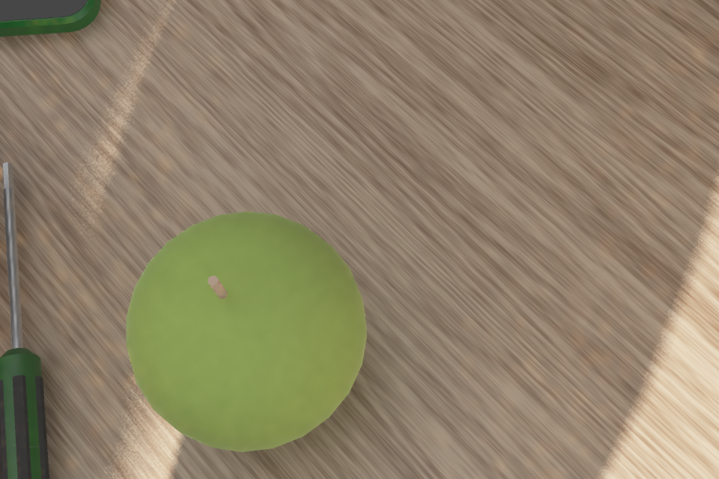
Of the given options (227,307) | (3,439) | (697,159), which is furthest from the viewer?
(697,159)

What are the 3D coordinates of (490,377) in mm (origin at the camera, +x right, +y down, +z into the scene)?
(39, 41, 287)

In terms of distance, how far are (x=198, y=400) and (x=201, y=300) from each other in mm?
25

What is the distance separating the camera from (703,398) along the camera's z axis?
0.914 ft

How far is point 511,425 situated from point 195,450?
0.094m

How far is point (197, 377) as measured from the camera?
23.8cm

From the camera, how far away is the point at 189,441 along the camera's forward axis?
0.948 feet

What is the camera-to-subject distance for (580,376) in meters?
0.285

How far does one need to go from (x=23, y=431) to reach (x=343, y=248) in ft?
0.363

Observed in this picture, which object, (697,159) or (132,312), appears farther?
(697,159)

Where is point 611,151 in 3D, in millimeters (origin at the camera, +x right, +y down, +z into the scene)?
(82, -29, 312)

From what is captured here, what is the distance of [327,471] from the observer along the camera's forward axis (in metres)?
0.282

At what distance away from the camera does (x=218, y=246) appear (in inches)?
9.74

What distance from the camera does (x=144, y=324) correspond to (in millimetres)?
246

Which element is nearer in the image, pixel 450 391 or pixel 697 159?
pixel 450 391

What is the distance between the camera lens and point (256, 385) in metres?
0.238

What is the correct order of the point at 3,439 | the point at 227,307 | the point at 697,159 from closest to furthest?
the point at 227,307 < the point at 3,439 < the point at 697,159

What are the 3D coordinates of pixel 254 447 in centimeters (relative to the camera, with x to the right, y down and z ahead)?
(-2.8, 5.6, 25.6)

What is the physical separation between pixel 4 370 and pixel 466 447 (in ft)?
0.460

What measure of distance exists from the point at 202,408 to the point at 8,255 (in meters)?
0.107

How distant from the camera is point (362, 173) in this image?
12.51 inches

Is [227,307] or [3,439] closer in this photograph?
[227,307]

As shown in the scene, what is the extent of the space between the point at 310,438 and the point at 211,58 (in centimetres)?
14.1
